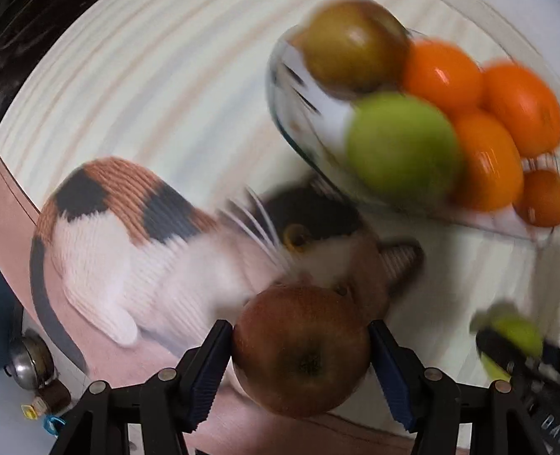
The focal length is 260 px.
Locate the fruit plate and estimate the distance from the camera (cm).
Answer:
[297,111], 13.4 cm

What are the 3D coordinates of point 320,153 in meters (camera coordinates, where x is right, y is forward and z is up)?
(0.020, 0.127, 0.038)

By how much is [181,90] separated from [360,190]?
14.3cm

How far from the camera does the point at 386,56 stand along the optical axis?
10.2 cm

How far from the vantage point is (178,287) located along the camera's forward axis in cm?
13.9

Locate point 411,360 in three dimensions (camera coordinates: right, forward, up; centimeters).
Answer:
(4.5, 7.0, -4.5)

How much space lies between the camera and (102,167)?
0.483 ft

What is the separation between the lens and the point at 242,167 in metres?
0.150

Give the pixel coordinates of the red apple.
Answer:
(301,361)

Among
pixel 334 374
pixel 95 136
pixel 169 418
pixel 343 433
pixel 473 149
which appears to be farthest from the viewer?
pixel 95 136

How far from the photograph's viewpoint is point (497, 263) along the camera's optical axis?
149 millimetres

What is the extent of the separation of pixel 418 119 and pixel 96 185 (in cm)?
19.5

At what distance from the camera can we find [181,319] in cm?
13.6

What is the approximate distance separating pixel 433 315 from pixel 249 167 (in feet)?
0.504

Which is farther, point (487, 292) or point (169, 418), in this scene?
point (487, 292)

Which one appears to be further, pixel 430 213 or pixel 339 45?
pixel 430 213

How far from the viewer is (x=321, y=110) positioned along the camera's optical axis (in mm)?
146

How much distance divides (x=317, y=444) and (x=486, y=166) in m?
0.202

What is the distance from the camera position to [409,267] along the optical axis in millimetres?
145
